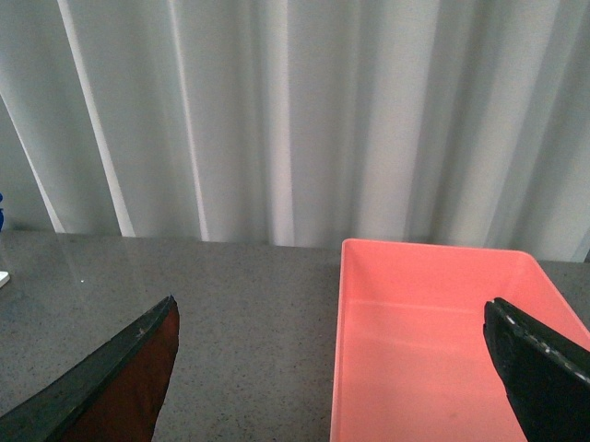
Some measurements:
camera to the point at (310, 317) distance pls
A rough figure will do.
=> 51 cm
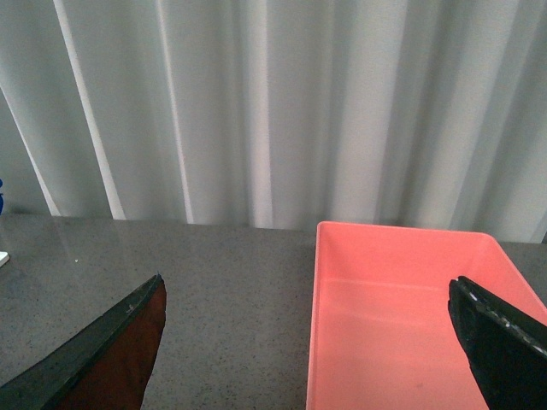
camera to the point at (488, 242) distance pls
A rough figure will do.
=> 48 cm
